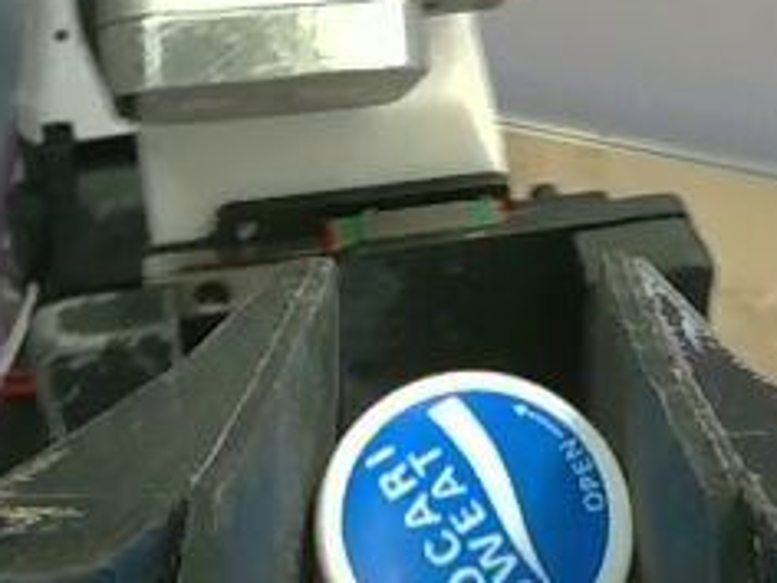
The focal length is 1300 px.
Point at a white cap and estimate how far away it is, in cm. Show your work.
Location: (475, 512)
Edge pixels: (317, 561), (627, 561)
Span in the image = 627 − 317 = 310 px
Actual span ≈ 2.7 cm
Distance from the camera = focal length × actual span ÷ span in the image = 1300 × 2.7 ÷ 310 = 11.3 cm
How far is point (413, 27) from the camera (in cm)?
16.8
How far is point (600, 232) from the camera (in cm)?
21.0
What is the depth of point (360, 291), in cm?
20.5
